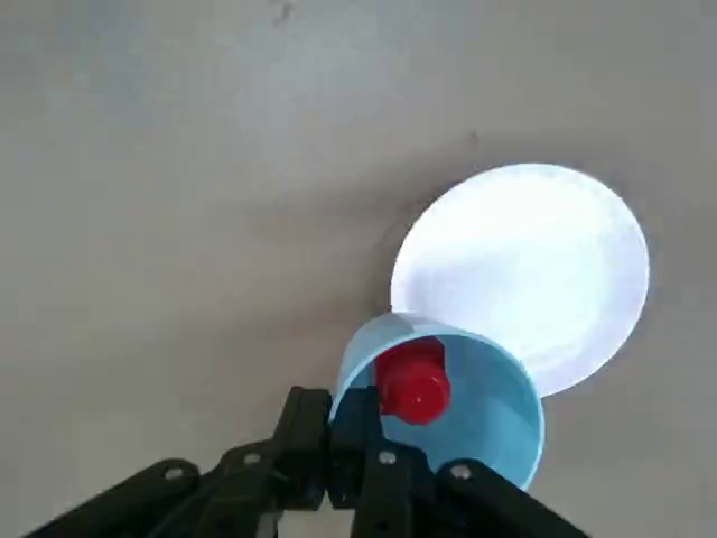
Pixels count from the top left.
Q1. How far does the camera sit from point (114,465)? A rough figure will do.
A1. 40 centimetres

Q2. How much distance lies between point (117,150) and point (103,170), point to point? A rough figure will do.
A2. 2 centimetres

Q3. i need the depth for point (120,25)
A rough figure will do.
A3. 28 centimetres

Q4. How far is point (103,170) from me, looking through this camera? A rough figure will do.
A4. 31 centimetres

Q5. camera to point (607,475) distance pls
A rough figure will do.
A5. 39 centimetres

